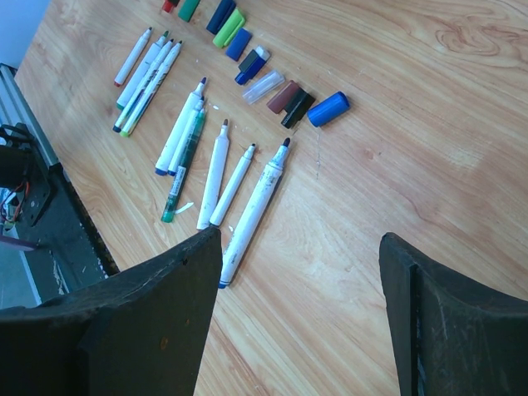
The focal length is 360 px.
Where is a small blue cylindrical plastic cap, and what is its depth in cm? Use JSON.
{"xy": [333, 106], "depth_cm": 27.0}
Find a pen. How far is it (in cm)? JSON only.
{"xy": [196, 121], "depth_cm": 35.8}
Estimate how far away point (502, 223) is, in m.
0.212
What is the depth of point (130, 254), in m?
0.390
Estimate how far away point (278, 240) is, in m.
0.292
